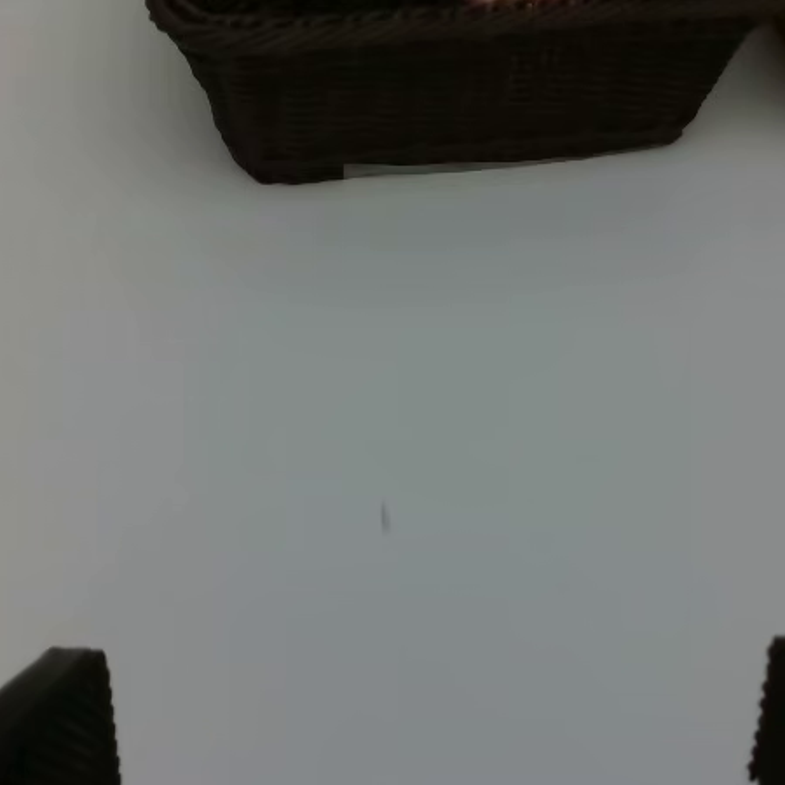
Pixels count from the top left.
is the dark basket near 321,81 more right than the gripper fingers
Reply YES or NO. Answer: NO
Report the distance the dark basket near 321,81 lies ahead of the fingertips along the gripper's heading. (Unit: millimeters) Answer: Close to 384 millimeters.
